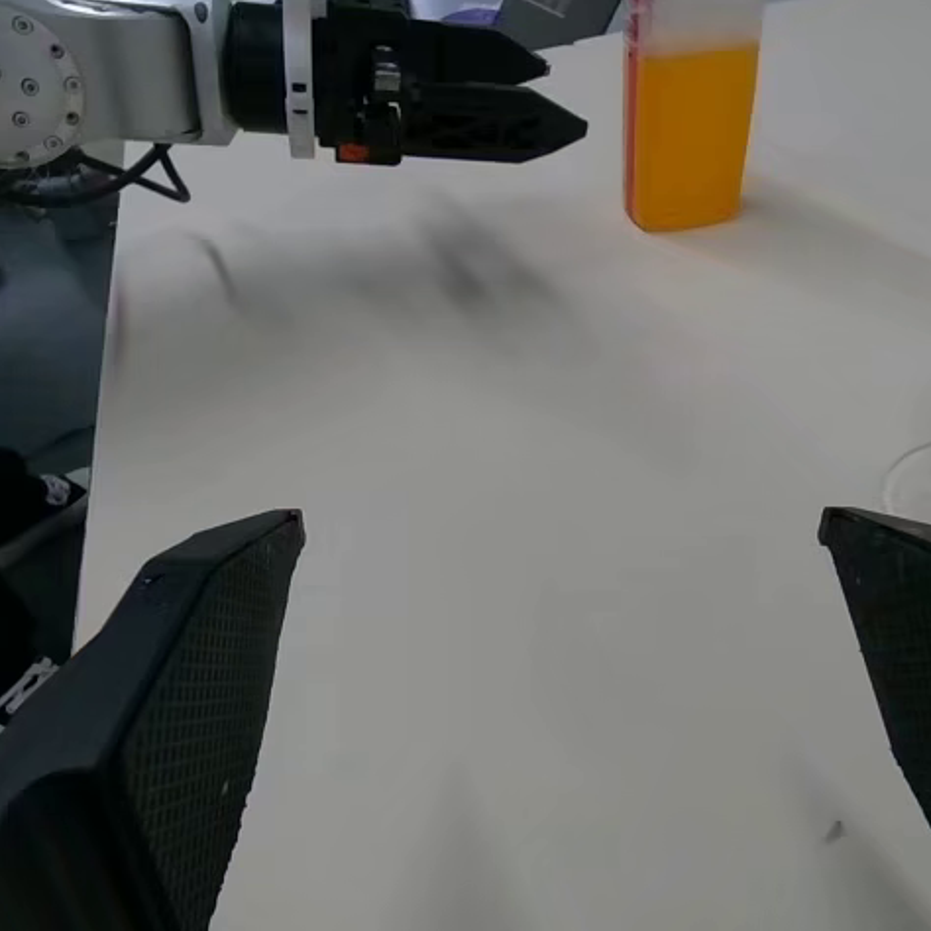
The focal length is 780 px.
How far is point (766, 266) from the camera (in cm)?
34.8
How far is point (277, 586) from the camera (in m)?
0.094
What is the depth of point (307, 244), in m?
0.407
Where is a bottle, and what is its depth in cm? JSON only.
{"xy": [694, 38], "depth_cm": 34.1}
